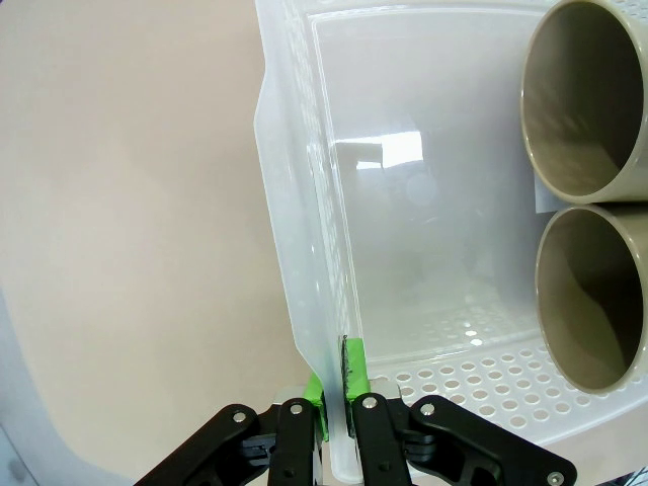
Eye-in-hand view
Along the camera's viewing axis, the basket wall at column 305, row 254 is 0.11 metres out.
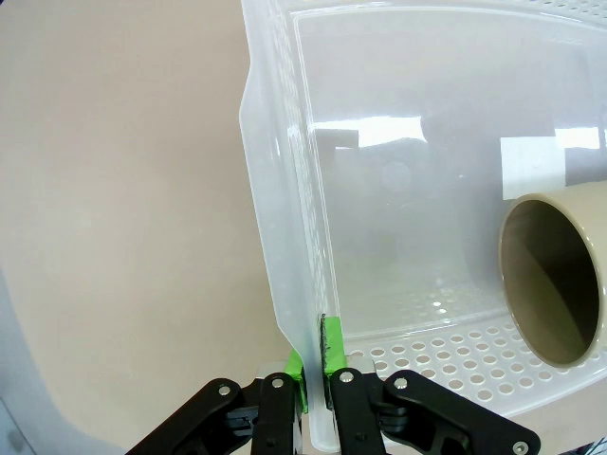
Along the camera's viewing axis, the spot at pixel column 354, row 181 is 0.19 metres out.
